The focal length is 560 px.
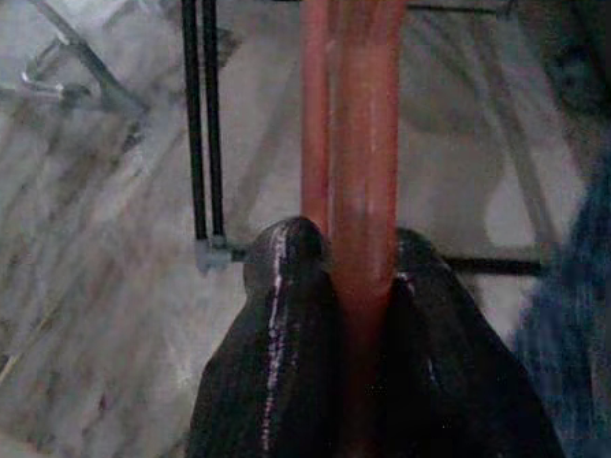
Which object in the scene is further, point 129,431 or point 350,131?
point 129,431

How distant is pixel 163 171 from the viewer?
954 mm

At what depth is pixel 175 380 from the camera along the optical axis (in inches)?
30.62

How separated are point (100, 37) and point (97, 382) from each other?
0.528 meters

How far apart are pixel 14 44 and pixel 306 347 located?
1225mm

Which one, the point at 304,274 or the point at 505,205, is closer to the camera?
the point at 304,274

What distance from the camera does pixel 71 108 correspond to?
1.012m

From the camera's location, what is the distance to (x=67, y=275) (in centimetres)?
84.8

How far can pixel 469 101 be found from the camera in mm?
1075

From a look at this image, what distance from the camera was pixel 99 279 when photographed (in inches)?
33.40

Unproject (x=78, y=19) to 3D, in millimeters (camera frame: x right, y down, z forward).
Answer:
(-365, -337, 888)

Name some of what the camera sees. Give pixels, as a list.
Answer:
- red plastic hanger [353,120]

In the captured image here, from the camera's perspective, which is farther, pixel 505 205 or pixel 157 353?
pixel 505 205

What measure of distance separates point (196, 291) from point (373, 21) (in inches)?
31.99

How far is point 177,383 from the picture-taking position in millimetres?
776

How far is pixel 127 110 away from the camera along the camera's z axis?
928mm

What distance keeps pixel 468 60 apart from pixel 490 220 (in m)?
0.386

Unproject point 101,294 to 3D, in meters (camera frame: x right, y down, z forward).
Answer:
(-0.309, 0.100, 0.836)
